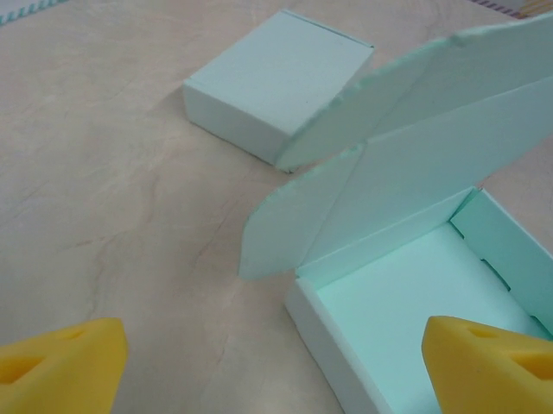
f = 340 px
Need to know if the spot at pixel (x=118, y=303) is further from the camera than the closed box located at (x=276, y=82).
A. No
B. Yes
A

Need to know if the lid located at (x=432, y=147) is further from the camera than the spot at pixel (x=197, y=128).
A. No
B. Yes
A

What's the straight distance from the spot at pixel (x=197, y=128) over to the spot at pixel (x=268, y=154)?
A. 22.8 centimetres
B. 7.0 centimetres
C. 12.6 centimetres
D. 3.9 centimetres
B

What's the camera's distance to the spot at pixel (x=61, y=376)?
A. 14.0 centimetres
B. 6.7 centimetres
B

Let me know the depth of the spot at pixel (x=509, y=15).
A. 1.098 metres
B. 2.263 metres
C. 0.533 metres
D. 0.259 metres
C

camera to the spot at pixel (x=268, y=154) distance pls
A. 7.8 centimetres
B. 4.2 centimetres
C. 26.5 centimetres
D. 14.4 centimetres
C

